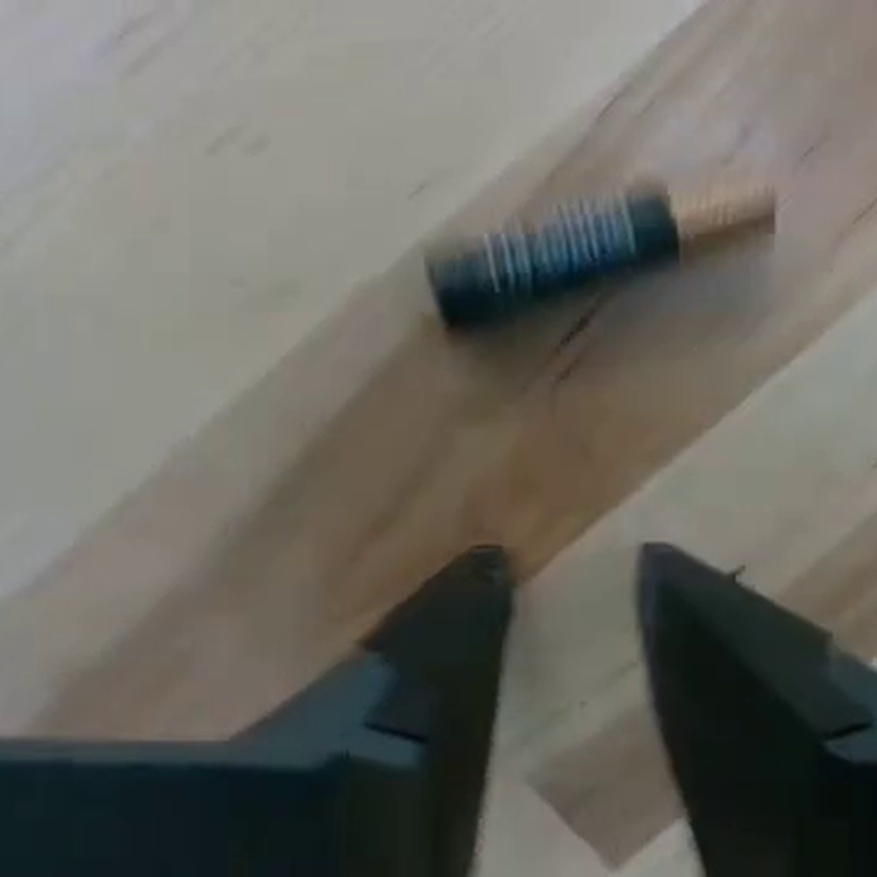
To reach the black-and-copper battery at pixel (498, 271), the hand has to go left.
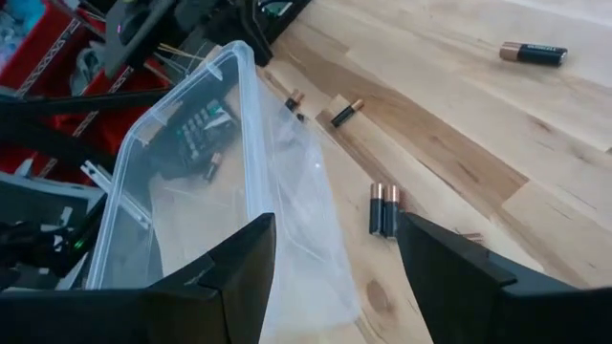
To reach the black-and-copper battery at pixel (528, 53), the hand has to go right.
